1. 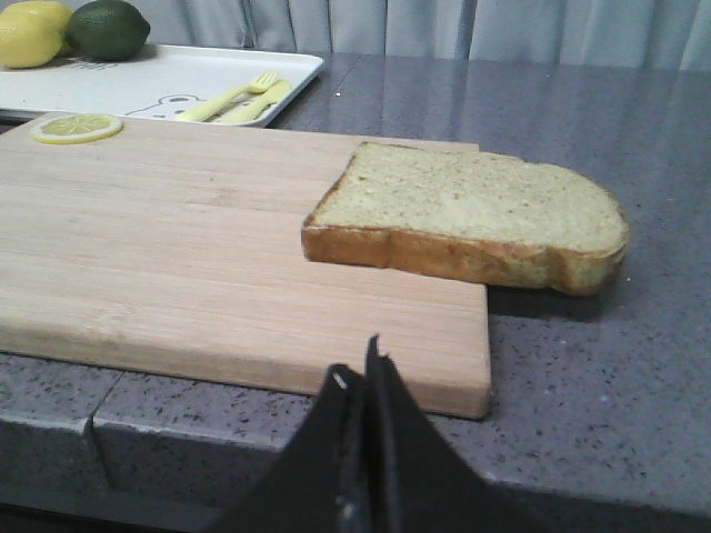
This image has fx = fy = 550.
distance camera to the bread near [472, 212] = 25.7 cm
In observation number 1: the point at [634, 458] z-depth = 18.0 cm
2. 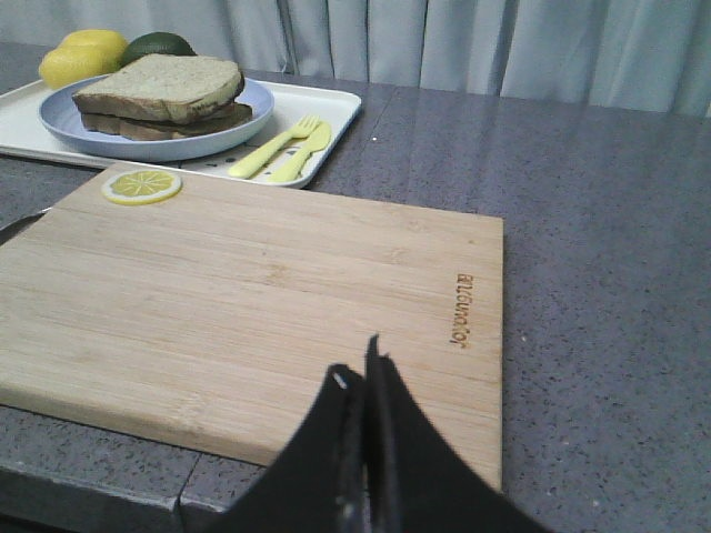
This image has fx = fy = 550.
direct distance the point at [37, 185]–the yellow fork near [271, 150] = 20.2 cm
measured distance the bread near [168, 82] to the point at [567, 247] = 38.7 cm
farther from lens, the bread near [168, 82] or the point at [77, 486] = the bread near [168, 82]
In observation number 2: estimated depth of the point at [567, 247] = 42.4 cm
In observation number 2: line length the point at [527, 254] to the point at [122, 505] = 30.8 cm
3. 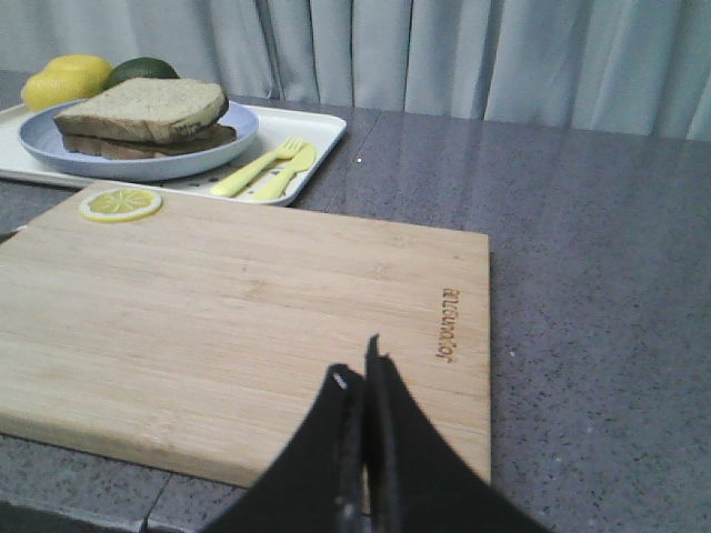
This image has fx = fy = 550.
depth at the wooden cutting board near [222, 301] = 32.7 cm
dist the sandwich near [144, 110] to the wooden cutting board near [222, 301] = 26.7 cm
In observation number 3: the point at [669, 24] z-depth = 63.4 cm
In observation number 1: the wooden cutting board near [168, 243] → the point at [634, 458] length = 20.9 cm
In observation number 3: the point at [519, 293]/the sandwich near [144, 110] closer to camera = the point at [519, 293]
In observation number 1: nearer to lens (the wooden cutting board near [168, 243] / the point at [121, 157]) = the wooden cutting board near [168, 243]
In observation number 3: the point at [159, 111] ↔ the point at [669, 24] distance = 57.2 cm
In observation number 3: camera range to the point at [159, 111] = 50.3 cm
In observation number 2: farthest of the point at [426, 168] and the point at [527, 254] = the point at [426, 168]
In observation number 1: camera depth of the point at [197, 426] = 18.8 cm
